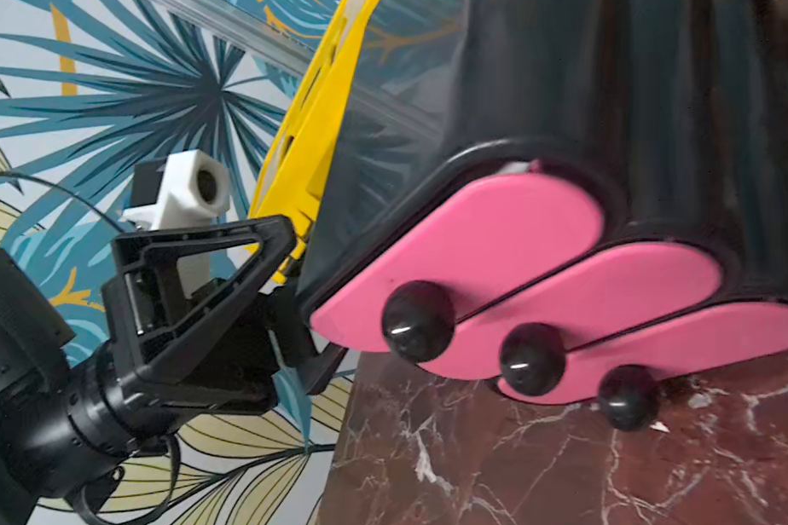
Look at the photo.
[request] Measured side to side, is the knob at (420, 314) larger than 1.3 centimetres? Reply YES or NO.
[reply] YES.
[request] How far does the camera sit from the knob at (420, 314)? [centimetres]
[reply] Roughly 21.7 centimetres from the viewpoint.
